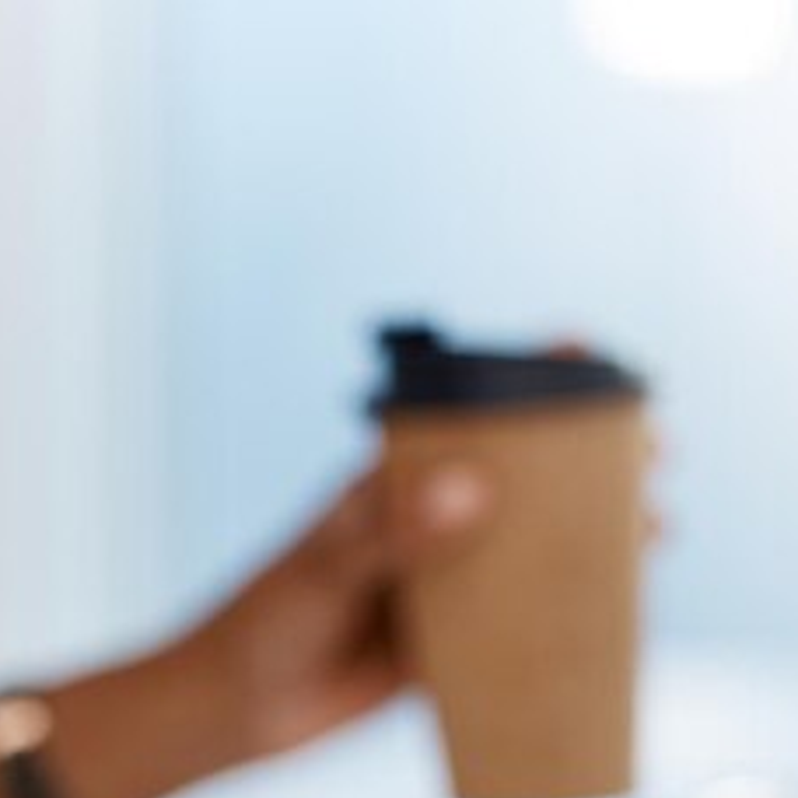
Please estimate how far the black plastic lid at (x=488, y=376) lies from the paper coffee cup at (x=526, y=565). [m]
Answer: 0.06 metres
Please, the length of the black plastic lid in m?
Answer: 0.07 metres
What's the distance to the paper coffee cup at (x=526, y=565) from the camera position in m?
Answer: 1.55 metres
